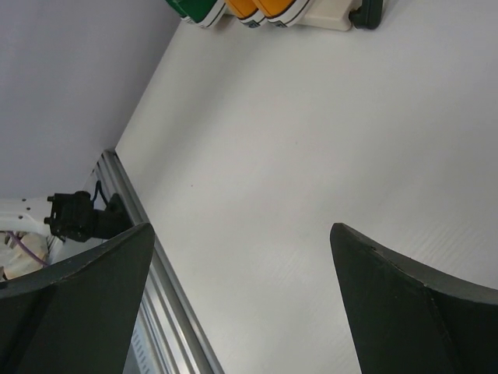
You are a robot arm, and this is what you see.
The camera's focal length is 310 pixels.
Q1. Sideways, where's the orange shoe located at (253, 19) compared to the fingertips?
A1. Probably 1.2 cm right.

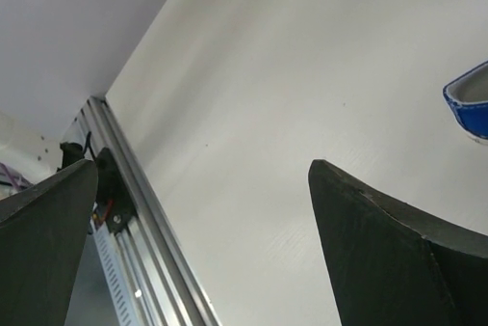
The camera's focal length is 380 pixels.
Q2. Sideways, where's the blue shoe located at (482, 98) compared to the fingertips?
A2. Probably 21.8 cm right.

